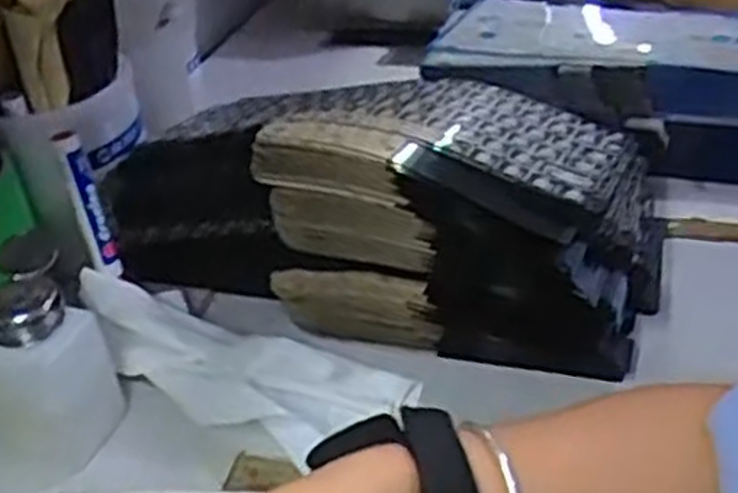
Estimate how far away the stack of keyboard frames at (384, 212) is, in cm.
61.5
